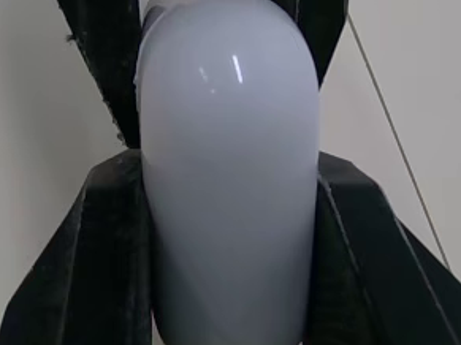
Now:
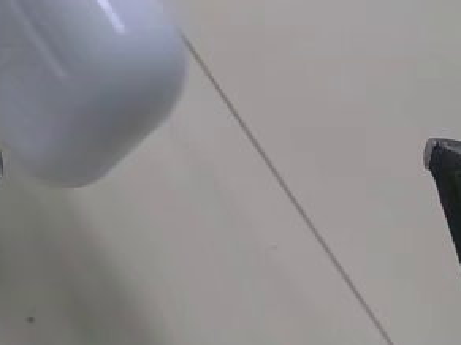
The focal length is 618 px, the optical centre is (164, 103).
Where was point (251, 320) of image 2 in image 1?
hidden
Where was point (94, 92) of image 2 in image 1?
moved
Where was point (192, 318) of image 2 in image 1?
hidden
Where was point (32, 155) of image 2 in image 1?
moved
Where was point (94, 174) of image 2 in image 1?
moved
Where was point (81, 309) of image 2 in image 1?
hidden
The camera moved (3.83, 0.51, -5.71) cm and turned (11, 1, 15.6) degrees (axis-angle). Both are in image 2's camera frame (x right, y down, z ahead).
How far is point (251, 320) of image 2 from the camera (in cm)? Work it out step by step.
Match in image 1: hidden, so can't triangulate
Estimated depth ≈ 24.4 cm
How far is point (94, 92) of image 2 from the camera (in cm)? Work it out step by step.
Match in image 1: it moved, so can't triangulate
Estimated depth ≈ 9.7 cm
